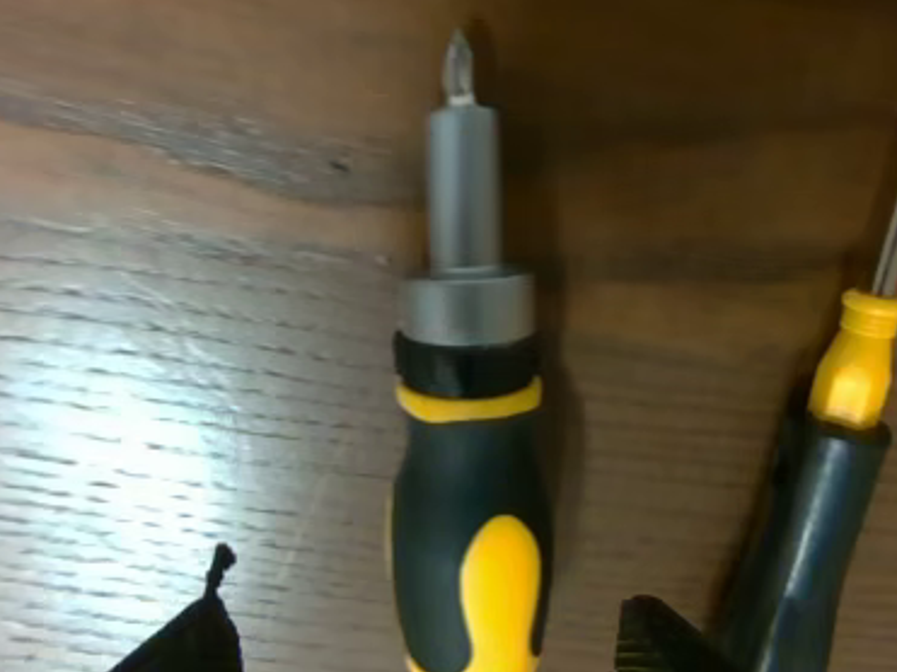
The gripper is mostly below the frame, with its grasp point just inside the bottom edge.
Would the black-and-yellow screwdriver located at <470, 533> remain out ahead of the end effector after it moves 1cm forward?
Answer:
Yes
